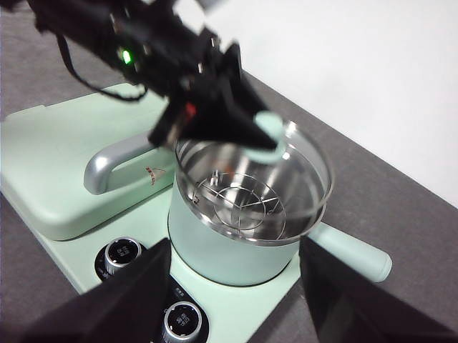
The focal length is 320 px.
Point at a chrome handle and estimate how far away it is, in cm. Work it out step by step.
Position in the image: (129, 148)
Endpoints: (84, 186), (146, 131)
Span in the image = sqrt((146 - 84)^2 + (186 - 131)^2) = 83 px
Actual span: about 8.4 cm
Distance = focal length * actual span / span in the image = 320 * 8.4 / 83 = 32.4 cm
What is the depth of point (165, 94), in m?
0.254
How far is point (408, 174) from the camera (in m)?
0.649
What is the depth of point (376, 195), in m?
0.579
